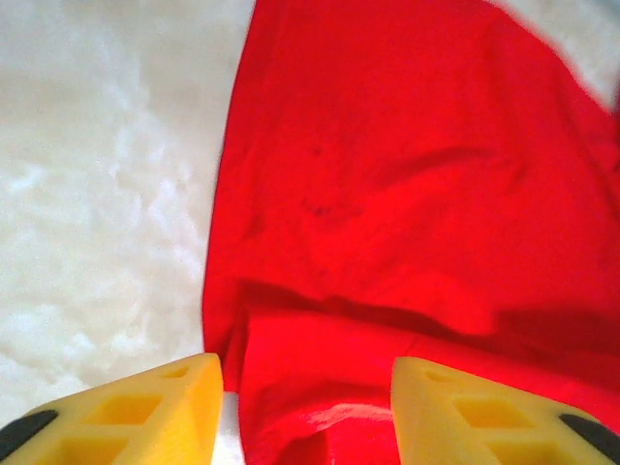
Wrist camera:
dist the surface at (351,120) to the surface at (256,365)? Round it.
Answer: Approx. 16 cm.
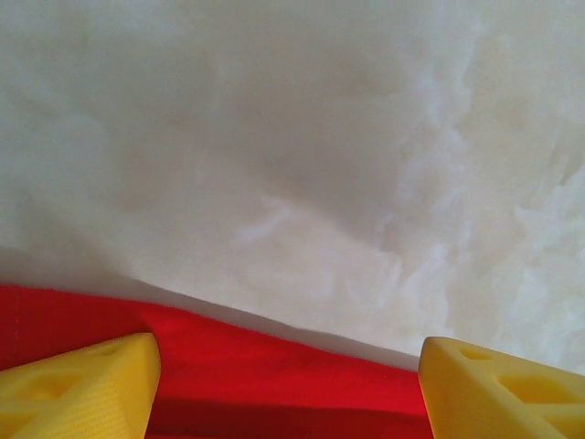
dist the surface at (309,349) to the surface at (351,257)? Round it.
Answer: Approx. 3 cm.
